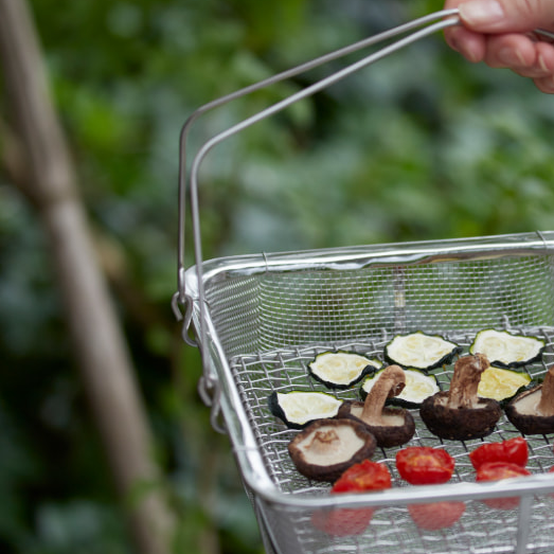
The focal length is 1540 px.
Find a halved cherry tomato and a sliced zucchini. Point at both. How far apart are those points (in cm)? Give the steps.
Halved cherry tomato: pixel (353, 484), depth ~ 59.1 cm
Sliced zucchini: pixel (303, 406), depth ~ 65.3 cm
Gap in the image plane ~ 3.5 cm
Depth gap = 65.3 - 59.1 = 6.2 cm
Distance = sqrt(gap in the image plane**2 + depth gap**2) = sqrt(3.5**2 + 6.2**2) = 7.1 cm
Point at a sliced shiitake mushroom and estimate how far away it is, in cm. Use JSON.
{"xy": [381, 414], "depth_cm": 64.6}
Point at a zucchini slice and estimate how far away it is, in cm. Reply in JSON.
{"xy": [409, 391], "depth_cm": 66.7}
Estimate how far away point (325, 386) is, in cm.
67.9
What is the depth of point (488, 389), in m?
0.670
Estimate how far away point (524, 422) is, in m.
0.650
